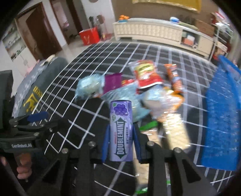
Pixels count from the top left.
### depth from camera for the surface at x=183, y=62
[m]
0.276

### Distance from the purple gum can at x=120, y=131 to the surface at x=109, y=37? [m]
2.120

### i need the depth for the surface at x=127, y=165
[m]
0.147

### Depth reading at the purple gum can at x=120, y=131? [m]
0.105

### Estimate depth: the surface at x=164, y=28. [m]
0.939

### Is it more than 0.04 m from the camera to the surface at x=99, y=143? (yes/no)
Yes

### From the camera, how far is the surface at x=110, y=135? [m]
0.106

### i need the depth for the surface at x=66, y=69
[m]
0.373

